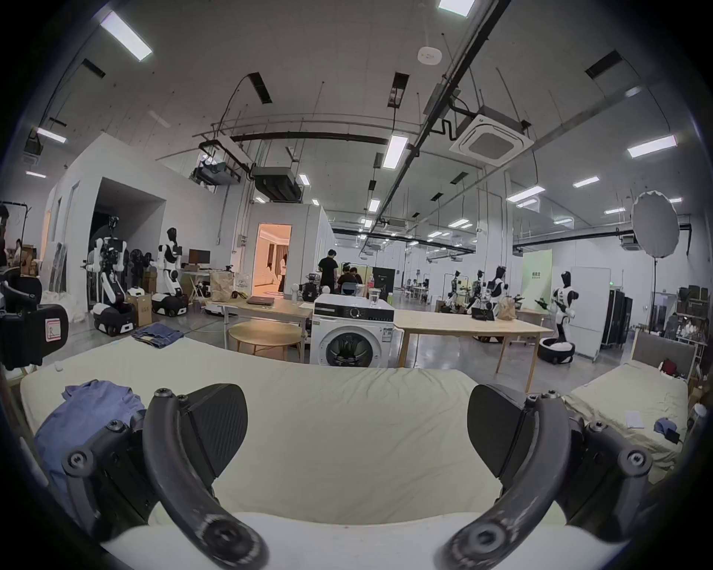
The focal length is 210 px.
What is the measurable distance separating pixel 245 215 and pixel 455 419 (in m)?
6.84

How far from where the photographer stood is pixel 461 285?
6184mm

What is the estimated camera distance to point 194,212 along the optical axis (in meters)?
4.22

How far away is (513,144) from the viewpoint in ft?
6.73

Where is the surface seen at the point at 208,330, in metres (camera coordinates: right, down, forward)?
(-2.218, 0.675, 2.604)

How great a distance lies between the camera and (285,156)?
6.33m

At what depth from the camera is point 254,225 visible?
5.95 m

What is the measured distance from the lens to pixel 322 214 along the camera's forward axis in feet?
21.49

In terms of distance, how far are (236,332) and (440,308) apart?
6228 mm

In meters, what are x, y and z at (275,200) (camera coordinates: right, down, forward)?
(-2.479, -2.608, 5.832)

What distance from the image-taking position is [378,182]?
8175mm

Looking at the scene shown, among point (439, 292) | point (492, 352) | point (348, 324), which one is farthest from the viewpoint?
point (439, 292)

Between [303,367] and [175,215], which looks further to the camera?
[175,215]

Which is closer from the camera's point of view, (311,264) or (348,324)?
(348,324)

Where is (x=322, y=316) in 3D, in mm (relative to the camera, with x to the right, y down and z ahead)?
(-235, 219, 1446)

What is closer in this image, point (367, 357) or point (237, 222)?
point (367, 357)

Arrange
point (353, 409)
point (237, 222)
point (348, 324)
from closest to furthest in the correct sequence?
point (353, 409), point (348, 324), point (237, 222)

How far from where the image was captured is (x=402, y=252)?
8.01 meters

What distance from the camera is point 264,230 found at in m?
6.42

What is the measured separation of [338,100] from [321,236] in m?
4.21

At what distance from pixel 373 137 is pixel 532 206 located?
7.34 meters

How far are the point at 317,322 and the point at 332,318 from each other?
0.11 metres

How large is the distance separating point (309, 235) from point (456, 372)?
19.325 ft
